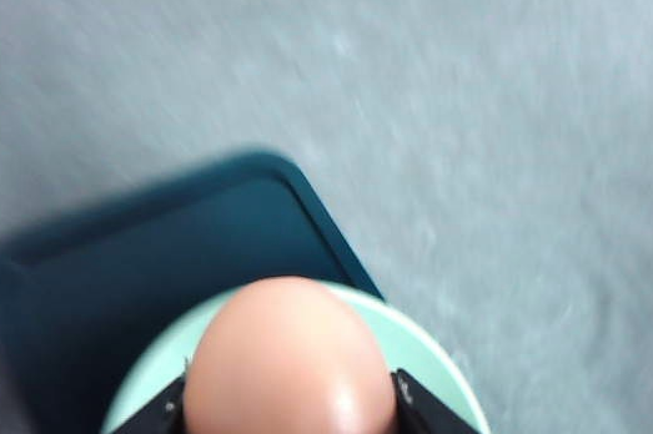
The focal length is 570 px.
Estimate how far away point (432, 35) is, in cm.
39.0
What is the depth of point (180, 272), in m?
0.27
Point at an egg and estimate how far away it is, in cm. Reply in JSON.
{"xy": [290, 423], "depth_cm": 9.8}
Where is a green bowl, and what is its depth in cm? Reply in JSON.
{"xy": [410, 348], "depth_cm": 22.2}
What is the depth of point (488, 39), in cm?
40.3
